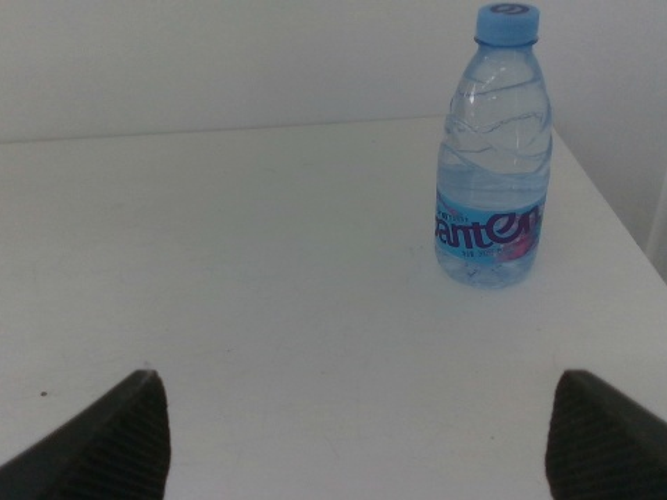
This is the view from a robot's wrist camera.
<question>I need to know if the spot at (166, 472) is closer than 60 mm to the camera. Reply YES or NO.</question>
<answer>NO</answer>
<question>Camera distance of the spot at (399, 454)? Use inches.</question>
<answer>Close to 12.0 in.</answer>
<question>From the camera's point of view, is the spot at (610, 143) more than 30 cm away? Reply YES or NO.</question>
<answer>YES</answer>
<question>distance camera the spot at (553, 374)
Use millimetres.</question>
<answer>346 mm, roughly.</answer>
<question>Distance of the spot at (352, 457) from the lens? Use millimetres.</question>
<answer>304 mm, roughly.</answer>
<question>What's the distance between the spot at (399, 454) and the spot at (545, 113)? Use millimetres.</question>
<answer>Roughly 207 mm.</answer>
